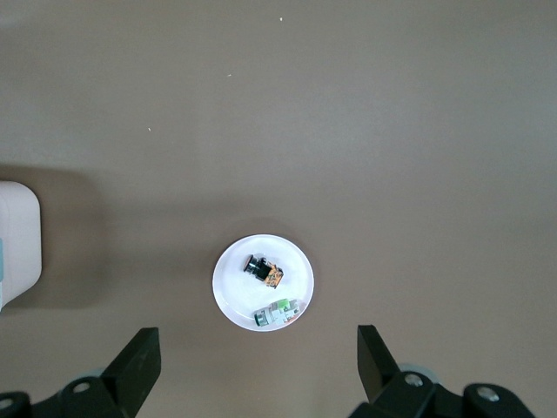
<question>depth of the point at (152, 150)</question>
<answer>It's about 593 mm away.</answer>
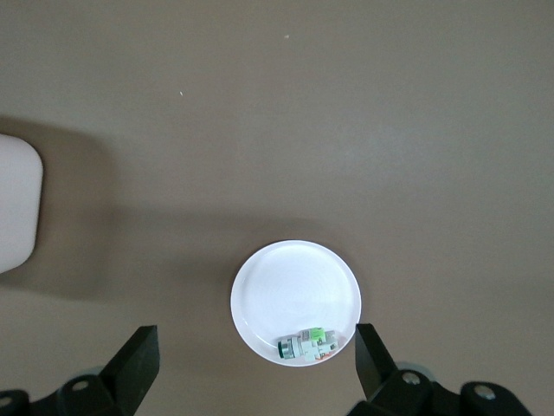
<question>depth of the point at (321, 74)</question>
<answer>It's about 461 mm away.</answer>
